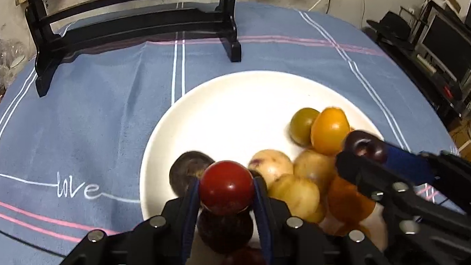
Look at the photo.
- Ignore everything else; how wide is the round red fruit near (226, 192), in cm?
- 2.9 cm
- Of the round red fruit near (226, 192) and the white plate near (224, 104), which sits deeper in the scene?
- The white plate
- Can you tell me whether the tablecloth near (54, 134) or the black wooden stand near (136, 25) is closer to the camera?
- The tablecloth
